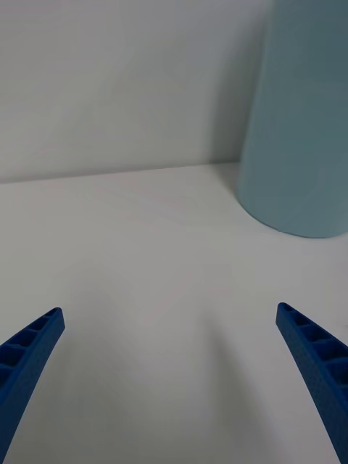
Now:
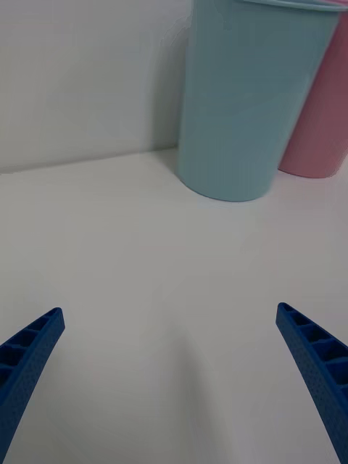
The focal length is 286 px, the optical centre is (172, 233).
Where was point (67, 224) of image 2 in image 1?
[92, 247]
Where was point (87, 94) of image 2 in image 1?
[138, 95]
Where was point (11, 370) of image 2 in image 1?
on the gripper
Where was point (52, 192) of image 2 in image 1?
[86, 206]
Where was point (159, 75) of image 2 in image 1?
[227, 74]
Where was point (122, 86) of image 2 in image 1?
[180, 86]
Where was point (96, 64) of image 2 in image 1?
[151, 59]
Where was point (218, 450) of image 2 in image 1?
out of view
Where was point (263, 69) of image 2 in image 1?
out of view
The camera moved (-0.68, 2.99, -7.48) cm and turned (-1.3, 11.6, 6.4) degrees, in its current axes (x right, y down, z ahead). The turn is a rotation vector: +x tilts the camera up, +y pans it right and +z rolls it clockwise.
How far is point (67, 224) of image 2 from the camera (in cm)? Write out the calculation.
Match in image 1: (92, 247)
Lens distortion: small
With the camera's turn undone = (92, 247) rotated by (1.3, -11.6, -6.4) degrees = (27, 254)
Disparity in x = 27 - 67 = -40 px
Pixels from centre = 27 - 172 = -145 px
Depth = (focal length * move right - pixels from centre * move ahead) / disparity = (286 * (-0.68) - (-145) * (-7.48)) / (-40) = (-194.48 - 1084.6) / (-40) = -1279.08 / (-40) = 32.0 cm
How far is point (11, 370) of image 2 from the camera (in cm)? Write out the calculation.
Match in image 1: it moves with the camera, so can't triangulate
Estimated depth: about 10.0 cm
